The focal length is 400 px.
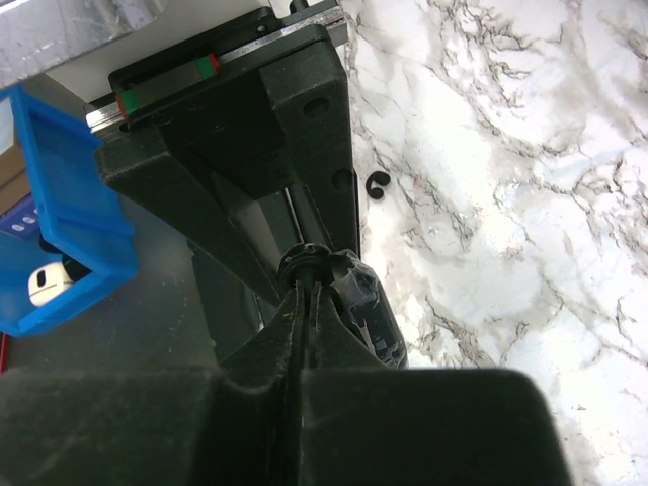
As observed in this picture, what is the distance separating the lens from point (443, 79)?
374mm

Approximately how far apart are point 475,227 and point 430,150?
83 millimetres

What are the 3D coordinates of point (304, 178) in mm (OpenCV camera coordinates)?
(-7, -22, 133)

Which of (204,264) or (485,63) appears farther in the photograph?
(204,264)

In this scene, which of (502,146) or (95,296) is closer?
(502,146)

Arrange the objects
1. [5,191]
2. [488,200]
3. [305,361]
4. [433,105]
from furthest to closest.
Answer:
1. [5,191]
2. [433,105]
3. [488,200]
4. [305,361]

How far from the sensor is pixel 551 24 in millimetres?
349

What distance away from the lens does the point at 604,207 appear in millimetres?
315

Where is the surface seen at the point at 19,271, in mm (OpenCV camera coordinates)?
(-362, 32, 464)

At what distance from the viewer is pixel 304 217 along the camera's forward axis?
0.40 m

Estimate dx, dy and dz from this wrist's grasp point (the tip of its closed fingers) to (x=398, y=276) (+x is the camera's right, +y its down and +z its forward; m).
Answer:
(0.071, 0.009, 0.212)

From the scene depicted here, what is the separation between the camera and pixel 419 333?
348 mm

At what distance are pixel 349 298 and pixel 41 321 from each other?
433 mm

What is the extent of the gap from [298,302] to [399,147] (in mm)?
288

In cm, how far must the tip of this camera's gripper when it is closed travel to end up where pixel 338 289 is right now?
1.8

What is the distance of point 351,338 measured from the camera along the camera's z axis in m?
0.09

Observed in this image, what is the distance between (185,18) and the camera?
100 mm

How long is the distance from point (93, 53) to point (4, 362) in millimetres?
578

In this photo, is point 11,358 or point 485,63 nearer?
point 485,63

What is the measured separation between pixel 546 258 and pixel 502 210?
2.08 inches

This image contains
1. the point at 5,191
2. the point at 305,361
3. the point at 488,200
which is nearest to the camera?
the point at 305,361

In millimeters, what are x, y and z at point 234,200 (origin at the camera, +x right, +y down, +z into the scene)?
(-35, -17, 151)

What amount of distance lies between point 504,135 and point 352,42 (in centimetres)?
18.5

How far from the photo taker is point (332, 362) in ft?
0.26

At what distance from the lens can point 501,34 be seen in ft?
1.19

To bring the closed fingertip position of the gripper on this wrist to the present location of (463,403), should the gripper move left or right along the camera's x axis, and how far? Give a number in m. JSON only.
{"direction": "right", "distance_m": 0.017}

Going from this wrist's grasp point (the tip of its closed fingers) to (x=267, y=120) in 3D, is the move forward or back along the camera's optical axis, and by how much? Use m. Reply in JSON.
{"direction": "back", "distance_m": 0.018}
